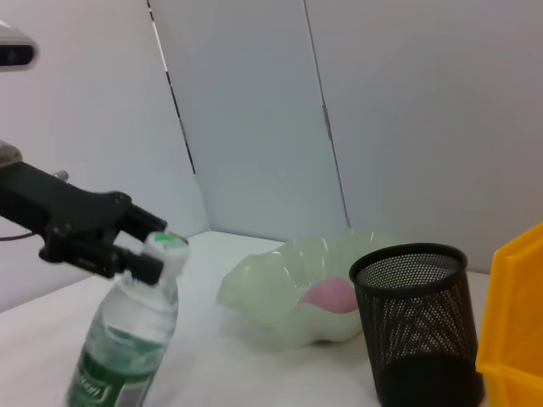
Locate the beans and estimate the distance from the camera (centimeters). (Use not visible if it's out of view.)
not visible

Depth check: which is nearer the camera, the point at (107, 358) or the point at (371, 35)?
the point at (107, 358)

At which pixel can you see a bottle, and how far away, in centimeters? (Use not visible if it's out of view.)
(123, 348), 38 centimeters

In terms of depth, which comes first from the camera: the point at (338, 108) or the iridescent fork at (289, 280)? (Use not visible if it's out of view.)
not visible

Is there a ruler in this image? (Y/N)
N

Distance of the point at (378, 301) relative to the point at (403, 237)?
31 centimeters

